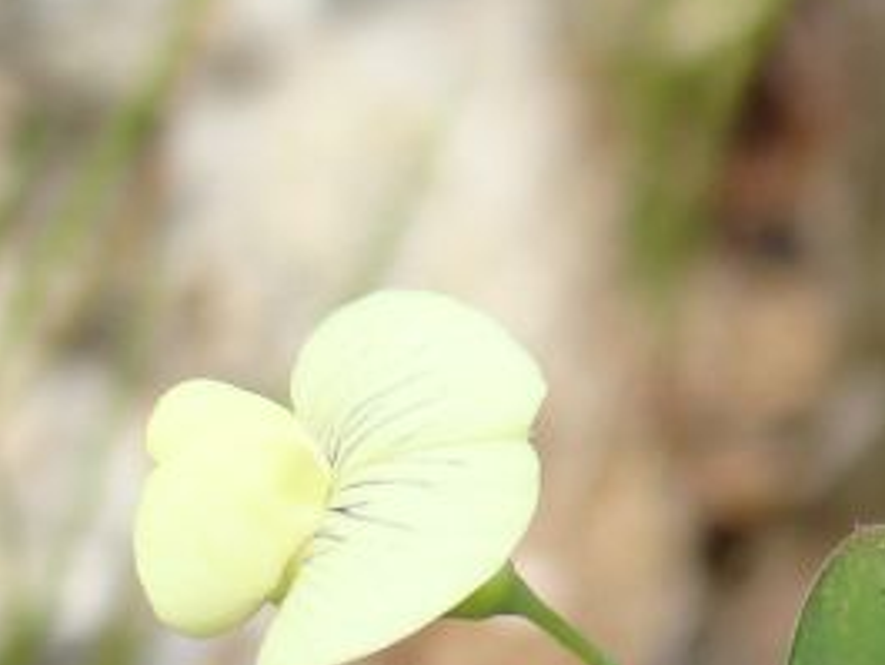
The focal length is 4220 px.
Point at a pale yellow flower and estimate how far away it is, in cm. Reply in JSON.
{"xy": [345, 482], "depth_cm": 15.7}
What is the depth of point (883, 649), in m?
0.167
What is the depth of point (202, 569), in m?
0.155
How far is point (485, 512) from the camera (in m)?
0.152
